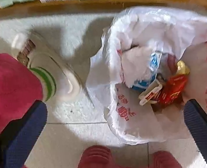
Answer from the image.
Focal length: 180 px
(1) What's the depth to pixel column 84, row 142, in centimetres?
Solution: 52.0 cm
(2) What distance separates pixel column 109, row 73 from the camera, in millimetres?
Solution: 288 mm
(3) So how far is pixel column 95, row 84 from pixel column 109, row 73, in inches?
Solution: 1.2 in
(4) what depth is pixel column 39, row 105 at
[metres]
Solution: 0.110 m
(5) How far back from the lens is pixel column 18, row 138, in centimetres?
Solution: 8.5 cm
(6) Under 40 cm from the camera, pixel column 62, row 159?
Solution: No
